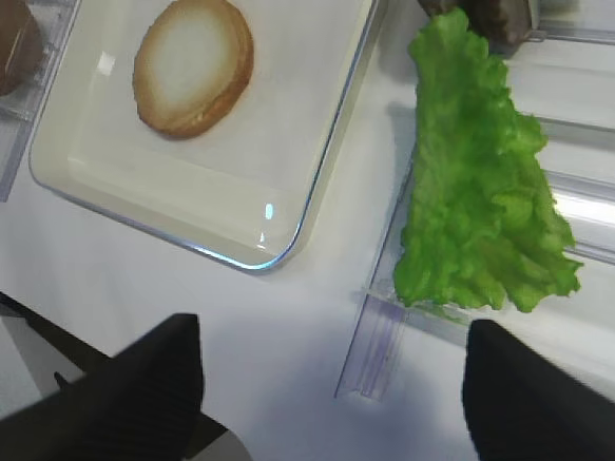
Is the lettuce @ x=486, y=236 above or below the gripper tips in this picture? In the picture, the lettuce @ x=486, y=236 is above the gripper tips.
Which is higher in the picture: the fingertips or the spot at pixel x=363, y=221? The spot at pixel x=363, y=221 is higher in the picture.
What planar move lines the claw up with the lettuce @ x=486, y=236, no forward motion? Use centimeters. 5 centimetres to the right and 0 centimetres up, then it's aligned.
